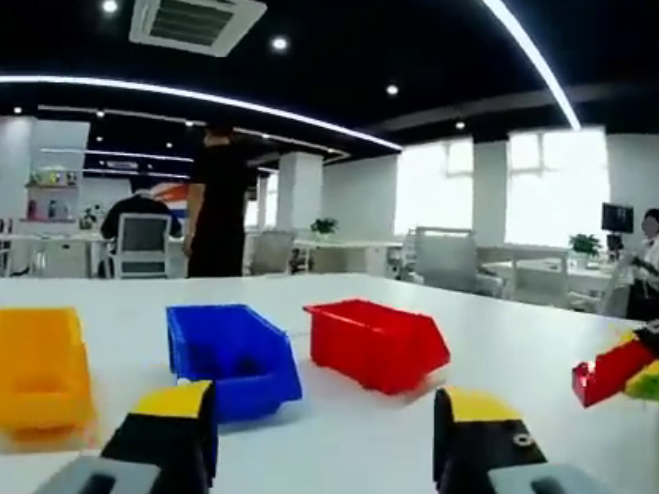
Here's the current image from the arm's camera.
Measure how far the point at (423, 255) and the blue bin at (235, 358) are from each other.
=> About 2.050 meters, straight-line.
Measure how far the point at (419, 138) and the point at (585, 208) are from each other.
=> About 2.899 meters, straight-line.
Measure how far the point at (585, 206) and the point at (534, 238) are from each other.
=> About 0.902 meters, straight-line.
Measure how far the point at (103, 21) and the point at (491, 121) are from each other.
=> About 5.093 meters, straight-line.
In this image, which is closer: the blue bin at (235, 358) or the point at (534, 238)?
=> The blue bin at (235, 358) is closer to the camera.
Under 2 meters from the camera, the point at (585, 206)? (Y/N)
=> N
